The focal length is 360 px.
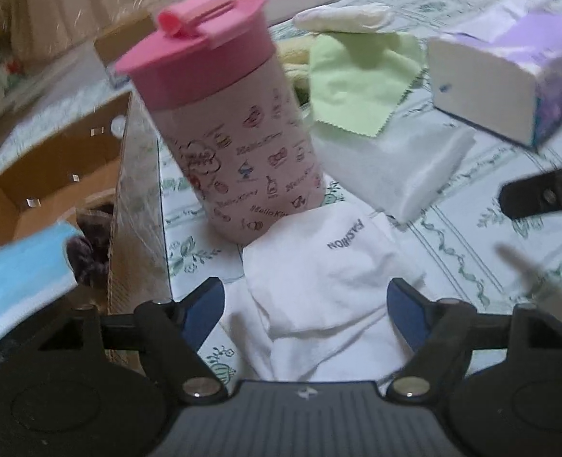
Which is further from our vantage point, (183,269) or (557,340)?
(183,269)

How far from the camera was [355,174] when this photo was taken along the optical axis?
9.71 inches

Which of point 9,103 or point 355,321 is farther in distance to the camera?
point 9,103

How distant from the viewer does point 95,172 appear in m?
0.363

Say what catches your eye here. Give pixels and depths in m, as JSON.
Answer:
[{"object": "pink Hello Kitty cup", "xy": [230, 119], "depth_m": 0.172}, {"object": "white sock", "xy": [341, 272], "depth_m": 0.164}, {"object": "cardboard box", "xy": [52, 176], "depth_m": 0.354}]

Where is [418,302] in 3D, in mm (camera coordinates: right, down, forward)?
(44, 24, 108)

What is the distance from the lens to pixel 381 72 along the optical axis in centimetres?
28.5

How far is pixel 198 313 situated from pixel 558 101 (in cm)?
25.9

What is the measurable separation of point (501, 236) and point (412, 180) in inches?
2.82

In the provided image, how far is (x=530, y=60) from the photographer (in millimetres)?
164

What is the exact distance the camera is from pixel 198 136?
0.178m

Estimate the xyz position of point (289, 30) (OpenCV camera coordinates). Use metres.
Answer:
(0.009, -0.310, 0.505)

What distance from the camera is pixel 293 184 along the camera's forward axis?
0.214m

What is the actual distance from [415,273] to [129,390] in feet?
0.487

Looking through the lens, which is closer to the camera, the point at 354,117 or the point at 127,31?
the point at 354,117

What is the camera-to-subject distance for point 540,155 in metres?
0.196

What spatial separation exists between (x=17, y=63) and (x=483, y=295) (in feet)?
8.208

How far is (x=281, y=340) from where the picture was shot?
0.163 meters
